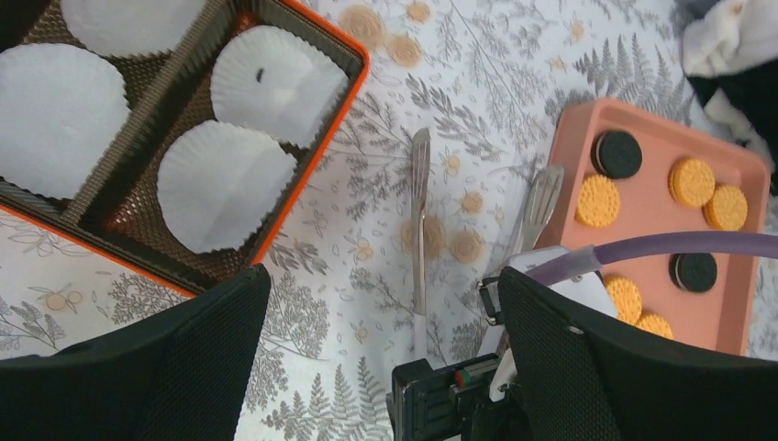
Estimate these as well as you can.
To be level with the orange cookie located at x=598, y=207, the gripper must still advance 153 mm.
Between the orange box located at x=109, y=220 and the tray located at x=708, y=316, the end-of-arm tool is nearest to the orange box.
Horizontally, the orange cookie located at x=598, y=207 is offset from the gripper to the right.
